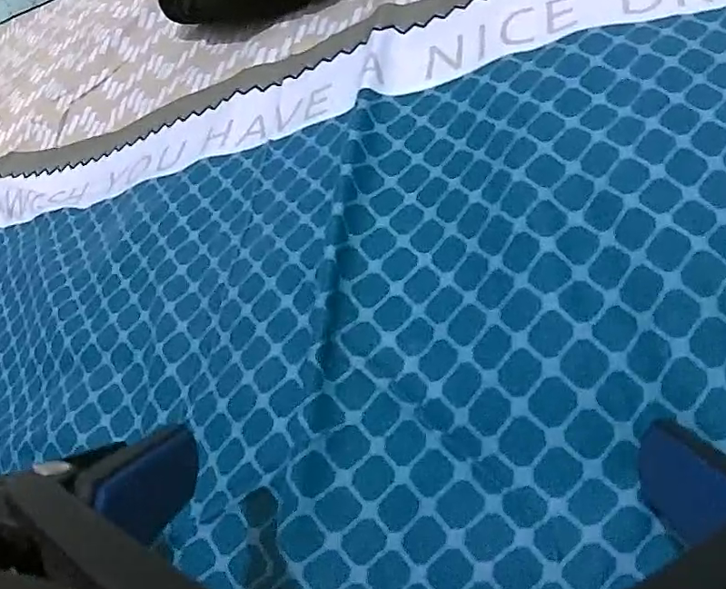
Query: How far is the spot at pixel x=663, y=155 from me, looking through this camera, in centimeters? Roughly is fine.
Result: 18 centimeters.
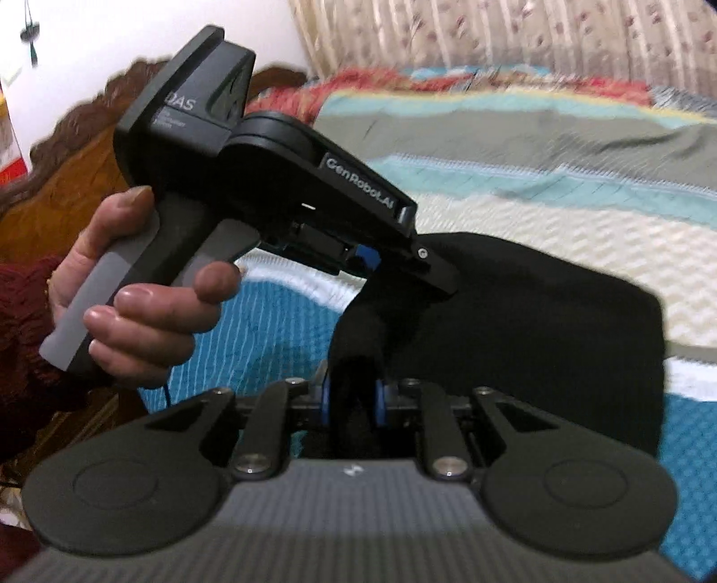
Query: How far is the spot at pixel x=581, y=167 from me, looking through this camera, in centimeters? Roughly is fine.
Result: 45 centimeters.
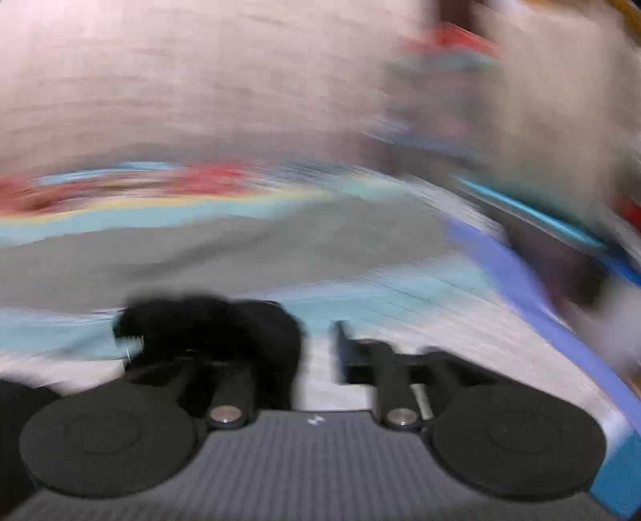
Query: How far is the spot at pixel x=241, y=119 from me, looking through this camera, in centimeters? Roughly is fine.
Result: 111 centimeters.
